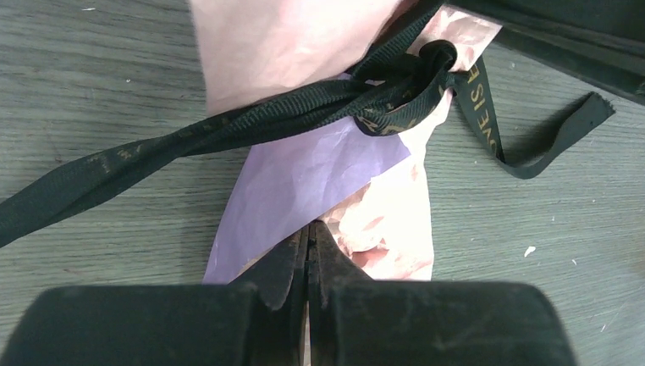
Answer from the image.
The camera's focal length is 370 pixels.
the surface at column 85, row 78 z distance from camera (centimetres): 10.9
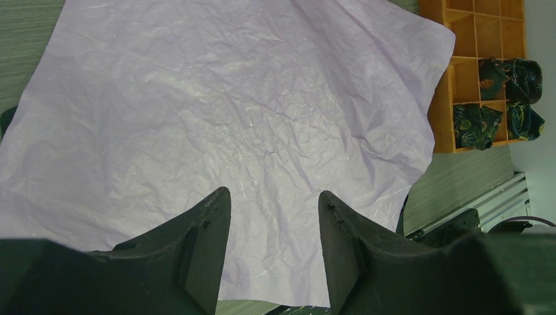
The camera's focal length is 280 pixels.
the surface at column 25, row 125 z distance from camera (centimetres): 28.9
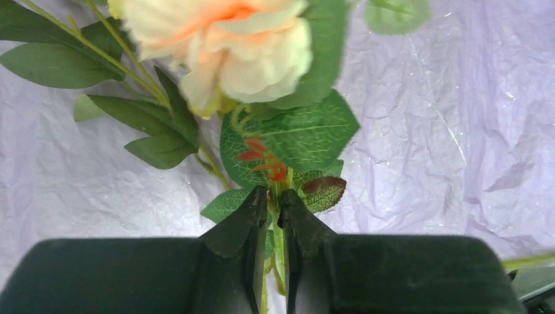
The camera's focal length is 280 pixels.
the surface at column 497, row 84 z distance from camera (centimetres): 24.2
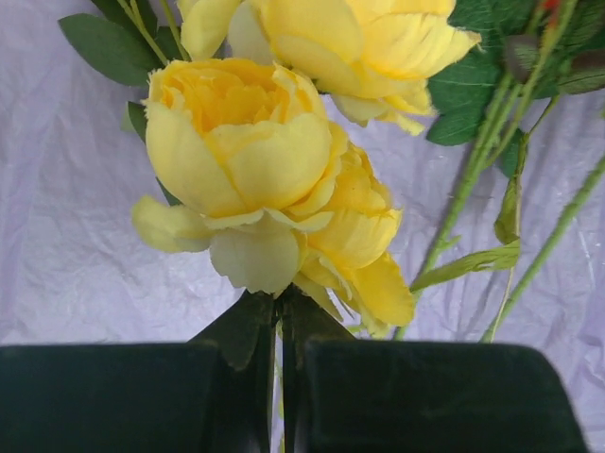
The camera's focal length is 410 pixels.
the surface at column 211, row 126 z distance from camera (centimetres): 8.3
